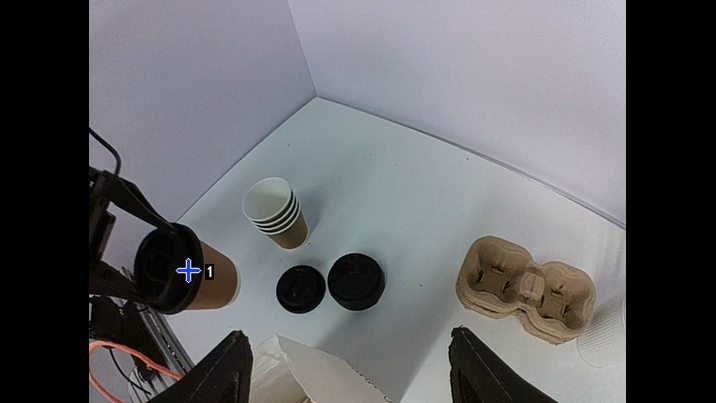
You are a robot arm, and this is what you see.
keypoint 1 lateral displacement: 14 cm to the left
